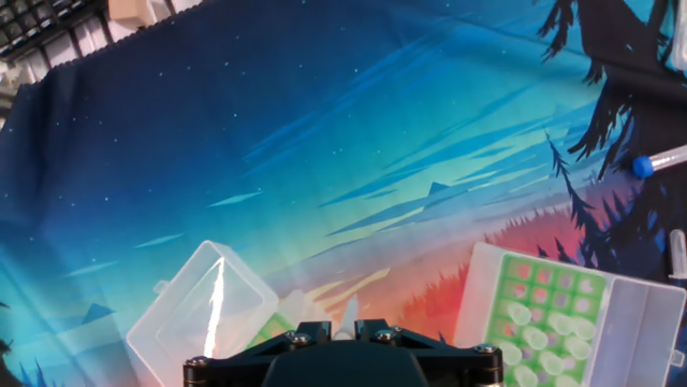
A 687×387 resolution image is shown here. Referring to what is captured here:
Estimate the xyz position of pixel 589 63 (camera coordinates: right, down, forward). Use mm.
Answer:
(261, -147, 526)

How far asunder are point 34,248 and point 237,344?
0.305m

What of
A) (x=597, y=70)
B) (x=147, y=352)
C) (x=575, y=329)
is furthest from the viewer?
(x=597, y=70)

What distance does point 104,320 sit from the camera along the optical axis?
1.861 ft

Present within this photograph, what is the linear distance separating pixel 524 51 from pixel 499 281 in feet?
0.883

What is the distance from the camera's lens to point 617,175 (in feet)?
1.767

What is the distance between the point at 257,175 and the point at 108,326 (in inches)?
9.70

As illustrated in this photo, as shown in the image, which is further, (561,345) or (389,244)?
(389,244)

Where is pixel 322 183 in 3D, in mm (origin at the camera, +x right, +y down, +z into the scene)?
(-29, -19, 554)

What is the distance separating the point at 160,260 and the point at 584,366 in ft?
1.474

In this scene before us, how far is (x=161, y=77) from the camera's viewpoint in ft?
1.835

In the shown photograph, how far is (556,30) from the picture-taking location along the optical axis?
538mm

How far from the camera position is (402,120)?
548mm

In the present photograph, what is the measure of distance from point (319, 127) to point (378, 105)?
0.234ft

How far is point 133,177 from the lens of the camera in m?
0.564

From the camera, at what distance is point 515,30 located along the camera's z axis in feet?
1.771

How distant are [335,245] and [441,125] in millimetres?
182

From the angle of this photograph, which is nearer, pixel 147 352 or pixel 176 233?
pixel 147 352

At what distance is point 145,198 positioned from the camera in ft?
1.849

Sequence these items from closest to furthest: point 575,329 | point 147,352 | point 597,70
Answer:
point 575,329
point 147,352
point 597,70

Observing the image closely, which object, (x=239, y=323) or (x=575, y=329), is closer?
(x=575, y=329)

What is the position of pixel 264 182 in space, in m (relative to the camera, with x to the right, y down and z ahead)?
(-0.096, -0.021, 0.557)

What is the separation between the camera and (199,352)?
1.843ft
